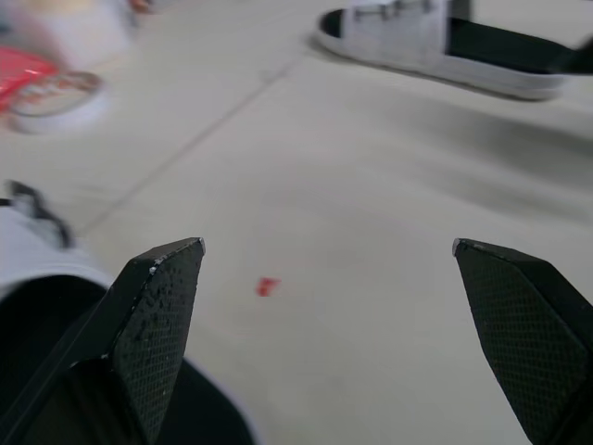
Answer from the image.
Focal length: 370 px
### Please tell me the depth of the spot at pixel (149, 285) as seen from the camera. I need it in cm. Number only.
6.7

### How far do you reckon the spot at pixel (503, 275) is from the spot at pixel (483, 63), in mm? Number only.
328

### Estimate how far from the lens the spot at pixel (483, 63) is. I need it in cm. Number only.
33.5

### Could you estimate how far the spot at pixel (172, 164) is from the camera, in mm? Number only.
303

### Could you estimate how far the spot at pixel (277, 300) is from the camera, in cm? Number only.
20.6

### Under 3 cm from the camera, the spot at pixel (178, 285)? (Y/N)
N

